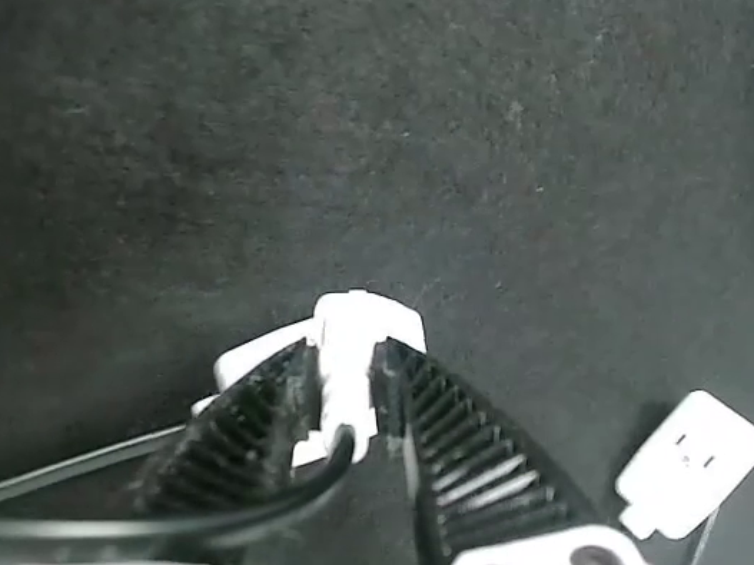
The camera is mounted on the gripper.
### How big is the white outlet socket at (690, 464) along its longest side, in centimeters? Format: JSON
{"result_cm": 5.8}

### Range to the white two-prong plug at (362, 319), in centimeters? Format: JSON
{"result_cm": 13.6}

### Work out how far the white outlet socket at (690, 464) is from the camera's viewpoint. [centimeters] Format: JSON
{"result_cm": 23.4}

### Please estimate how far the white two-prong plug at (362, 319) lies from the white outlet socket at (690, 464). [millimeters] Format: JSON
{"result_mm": 161}

